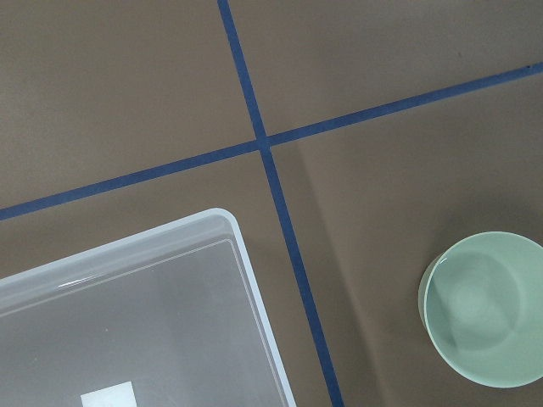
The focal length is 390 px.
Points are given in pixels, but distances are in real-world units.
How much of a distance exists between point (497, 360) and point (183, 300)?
0.273m

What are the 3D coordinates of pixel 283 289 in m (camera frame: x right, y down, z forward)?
(0.011, 0.075, 0.352)

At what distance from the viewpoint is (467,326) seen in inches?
13.68

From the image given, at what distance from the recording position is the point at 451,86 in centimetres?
37.5

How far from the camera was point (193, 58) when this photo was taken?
376 millimetres

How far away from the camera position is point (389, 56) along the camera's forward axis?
378mm

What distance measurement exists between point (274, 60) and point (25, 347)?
1.126 ft

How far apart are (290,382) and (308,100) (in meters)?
0.256

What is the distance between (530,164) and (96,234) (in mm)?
405

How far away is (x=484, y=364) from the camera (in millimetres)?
331

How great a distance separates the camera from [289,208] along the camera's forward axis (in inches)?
14.20

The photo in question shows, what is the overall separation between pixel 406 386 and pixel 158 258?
0.806ft

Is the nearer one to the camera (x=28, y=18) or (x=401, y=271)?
(x=401, y=271)

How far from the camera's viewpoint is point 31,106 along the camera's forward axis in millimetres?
370

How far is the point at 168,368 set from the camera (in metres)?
0.342

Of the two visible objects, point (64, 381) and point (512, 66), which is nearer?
point (64, 381)

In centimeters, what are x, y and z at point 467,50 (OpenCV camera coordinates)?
(18.8, -15.0, 37.9)

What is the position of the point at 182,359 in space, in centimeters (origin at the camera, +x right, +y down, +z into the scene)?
(-7.7, 13.4, 34.3)

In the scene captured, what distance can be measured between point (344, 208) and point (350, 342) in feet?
0.392

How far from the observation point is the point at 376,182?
1.194 ft
